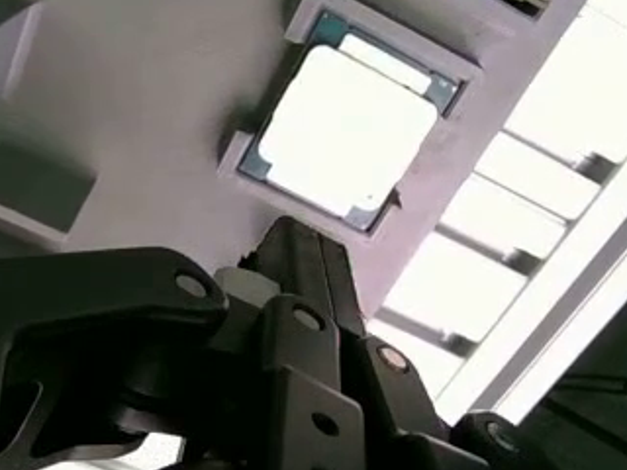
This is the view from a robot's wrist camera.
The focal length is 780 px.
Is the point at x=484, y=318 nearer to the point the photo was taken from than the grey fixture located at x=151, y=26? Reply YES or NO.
NO

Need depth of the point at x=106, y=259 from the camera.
11.1 centimetres

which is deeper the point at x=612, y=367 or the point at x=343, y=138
the point at x=612, y=367

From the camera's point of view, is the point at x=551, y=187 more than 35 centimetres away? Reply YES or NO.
NO

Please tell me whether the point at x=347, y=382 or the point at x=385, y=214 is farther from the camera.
the point at x=385, y=214

